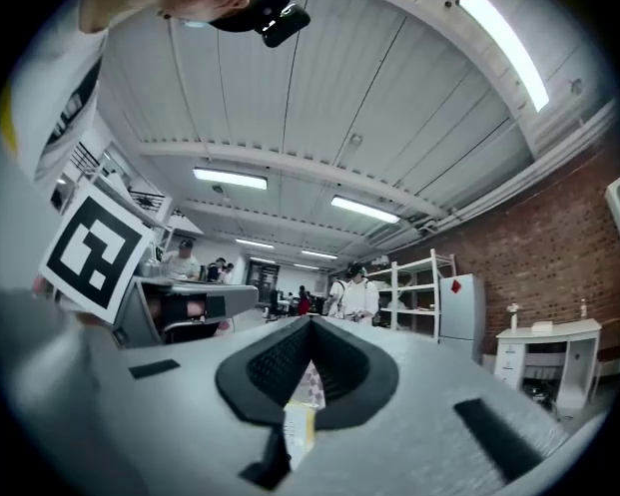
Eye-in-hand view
Relative to the camera, the point at (x=384, y=259) sits at a depth of 3.38 m.
In camera coordinates, the point at (x=416, y=284) has a depth of 2.91 m.
The actual distance between the point at (x=382, y=217) and the point at (x=416, y=284) is close to 1.89 m.
From where the picture was taken, the point at (x=326, y=106) is about 1.18 m away.
Measured from the camera, the point at (x=382, y=217) is 2.32 m away.
The distance from the camera to the point at (x=403, y=153) comes out to 1.52 m.
The distance from the camera to the point at (x=206, y=196) comes out to 3.09 m.
From the viewpoint of this photo, the point at (x=234, y=294) is 0.14 m away.
